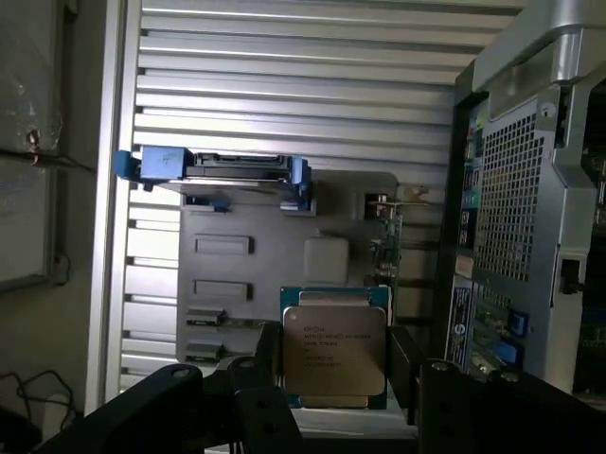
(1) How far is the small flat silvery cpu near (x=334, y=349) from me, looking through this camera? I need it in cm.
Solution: About 13.5 centimetres.
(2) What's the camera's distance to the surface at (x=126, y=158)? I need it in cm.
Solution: About 22.2 centimetres.
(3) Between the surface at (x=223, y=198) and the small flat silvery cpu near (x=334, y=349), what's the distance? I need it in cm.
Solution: About 23.0 centimetres.
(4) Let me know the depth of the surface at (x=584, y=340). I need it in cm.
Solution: About 35.4 centimetres.
